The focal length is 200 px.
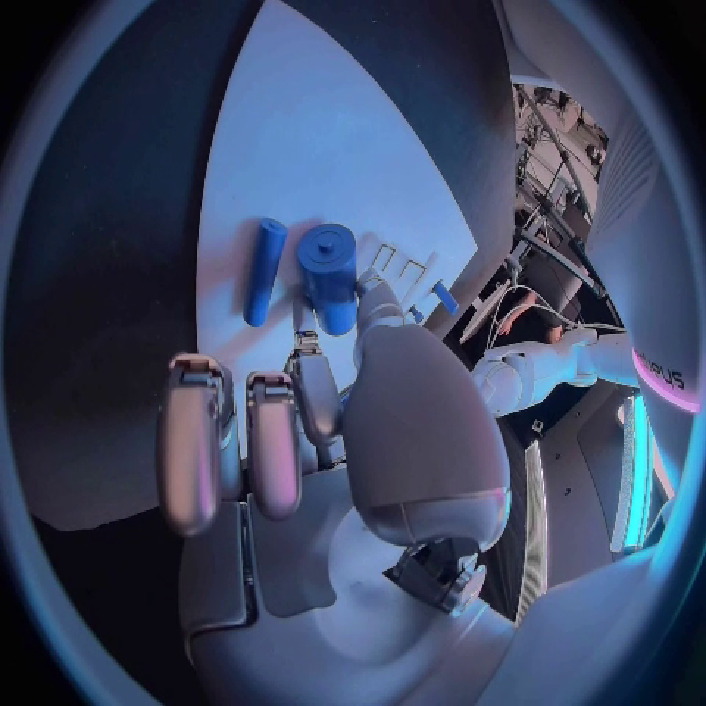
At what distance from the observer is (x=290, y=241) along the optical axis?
10.4 cm

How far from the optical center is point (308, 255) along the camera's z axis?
103 mm

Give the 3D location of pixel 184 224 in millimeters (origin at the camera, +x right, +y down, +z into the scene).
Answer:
(-74, -47, 65)

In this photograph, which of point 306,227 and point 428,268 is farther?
point 428,268

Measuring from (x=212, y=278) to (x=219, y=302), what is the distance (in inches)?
0.57

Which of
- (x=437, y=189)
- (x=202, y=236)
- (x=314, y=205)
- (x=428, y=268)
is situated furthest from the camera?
(x=428, y=268)

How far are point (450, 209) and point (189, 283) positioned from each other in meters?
0.23

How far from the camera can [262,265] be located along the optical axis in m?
0.09

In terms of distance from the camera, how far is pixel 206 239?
73 millimetres

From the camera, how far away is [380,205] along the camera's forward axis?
0.404 feet

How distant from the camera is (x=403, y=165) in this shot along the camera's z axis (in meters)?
0.11

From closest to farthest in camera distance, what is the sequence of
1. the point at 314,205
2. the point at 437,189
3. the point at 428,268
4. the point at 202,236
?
the point at 202,236 < the point at 314,205 < the point at 437,189 < the point at 428,268

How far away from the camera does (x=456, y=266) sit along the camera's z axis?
28.6 cm

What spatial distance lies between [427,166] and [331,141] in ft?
0.28

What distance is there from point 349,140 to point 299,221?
1.77 inches

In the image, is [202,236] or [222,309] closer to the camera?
[202,236]

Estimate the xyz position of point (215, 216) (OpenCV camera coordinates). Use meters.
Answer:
(-0.060, -0.049, 0.070)

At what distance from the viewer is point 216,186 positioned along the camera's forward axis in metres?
0.06

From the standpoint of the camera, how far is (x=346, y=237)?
0.342 feet

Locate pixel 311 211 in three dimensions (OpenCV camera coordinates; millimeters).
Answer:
(-20, -63, 99)

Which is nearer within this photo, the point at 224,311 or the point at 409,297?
the point at 224,311

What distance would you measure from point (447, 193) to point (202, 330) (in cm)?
22.3

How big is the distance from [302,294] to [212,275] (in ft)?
0.20
